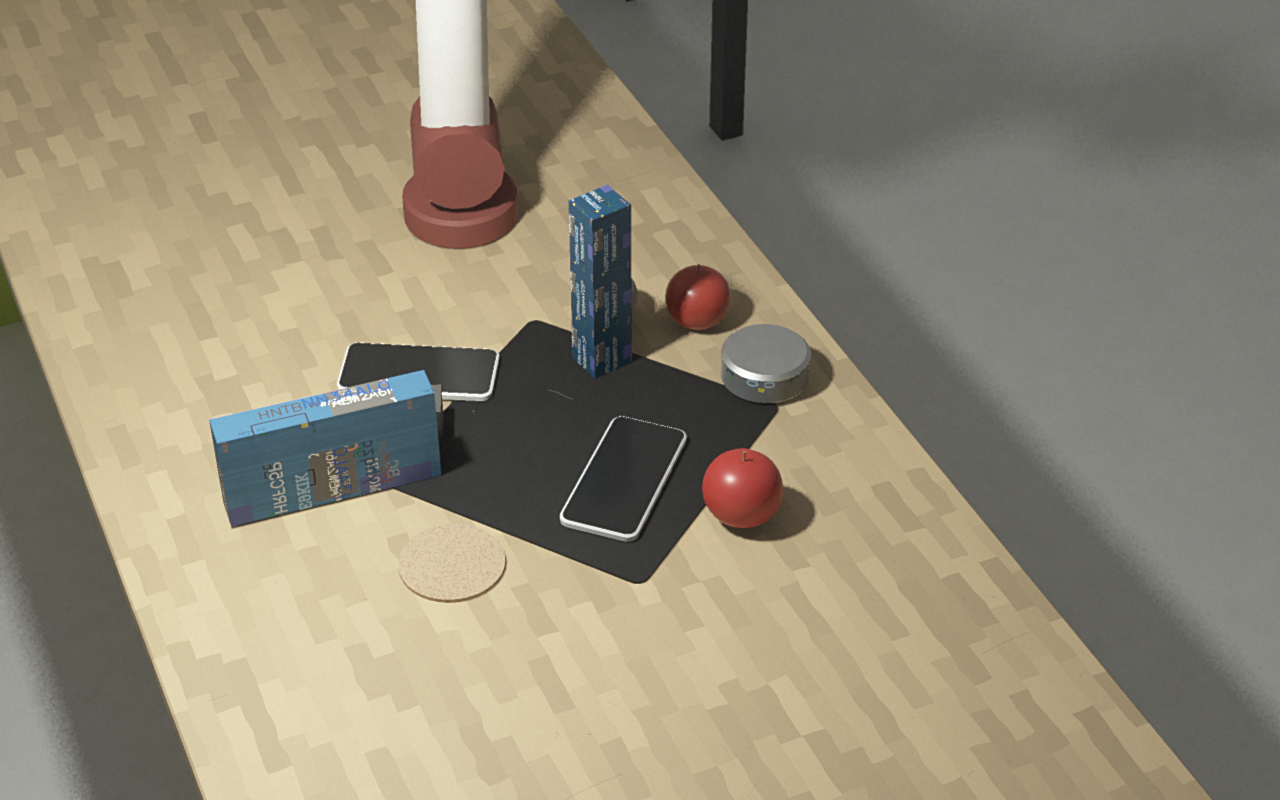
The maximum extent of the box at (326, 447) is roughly 19 cm.
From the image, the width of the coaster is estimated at 9 cm.
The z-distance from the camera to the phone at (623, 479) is 194 cm.
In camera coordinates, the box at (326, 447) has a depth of 189 cm.
